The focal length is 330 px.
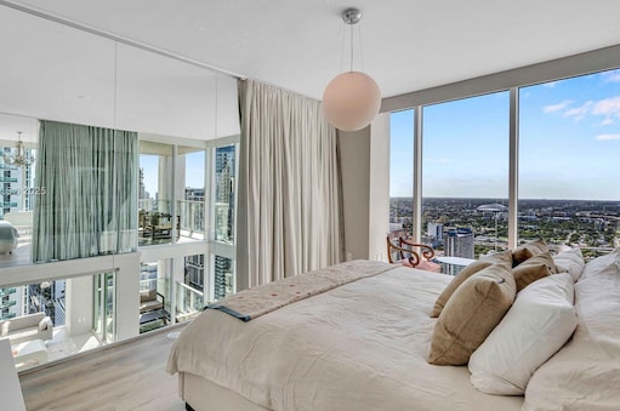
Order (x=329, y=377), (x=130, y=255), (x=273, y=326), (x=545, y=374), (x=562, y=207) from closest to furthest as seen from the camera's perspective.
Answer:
(x=545, y=374), (x=329, y=377), (x=273, y=326), (x=130, y=255), (x=562, y=207)

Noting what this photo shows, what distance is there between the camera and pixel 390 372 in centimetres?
131

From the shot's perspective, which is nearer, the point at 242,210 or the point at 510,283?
the point at 510,283

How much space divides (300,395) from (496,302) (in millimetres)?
875

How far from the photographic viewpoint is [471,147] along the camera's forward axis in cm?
419

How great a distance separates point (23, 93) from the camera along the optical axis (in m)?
2.56

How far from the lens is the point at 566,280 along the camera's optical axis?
63.4 inches

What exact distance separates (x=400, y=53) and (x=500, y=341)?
272cm

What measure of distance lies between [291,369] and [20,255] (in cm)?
238

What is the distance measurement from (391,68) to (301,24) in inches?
54.1

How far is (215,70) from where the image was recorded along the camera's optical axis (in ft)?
11.0

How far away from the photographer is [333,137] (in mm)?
4849

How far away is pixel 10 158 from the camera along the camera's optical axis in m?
2.26

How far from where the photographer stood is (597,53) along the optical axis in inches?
129

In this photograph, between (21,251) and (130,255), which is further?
(130,255)

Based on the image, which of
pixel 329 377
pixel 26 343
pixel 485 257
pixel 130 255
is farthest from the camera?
pixel 130 255

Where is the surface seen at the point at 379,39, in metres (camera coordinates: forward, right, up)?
(2.84, 0.58, 1.44)

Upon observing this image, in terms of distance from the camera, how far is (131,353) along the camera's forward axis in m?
2.68

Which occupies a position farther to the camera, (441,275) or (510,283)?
(441,275)

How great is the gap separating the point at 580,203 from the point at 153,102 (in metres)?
4.59

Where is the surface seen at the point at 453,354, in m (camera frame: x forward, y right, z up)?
(1.39, 0.56, -0.59)

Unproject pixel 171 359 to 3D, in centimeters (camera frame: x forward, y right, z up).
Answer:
(195, -85, -93)

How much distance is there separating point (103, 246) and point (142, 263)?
1.65ft
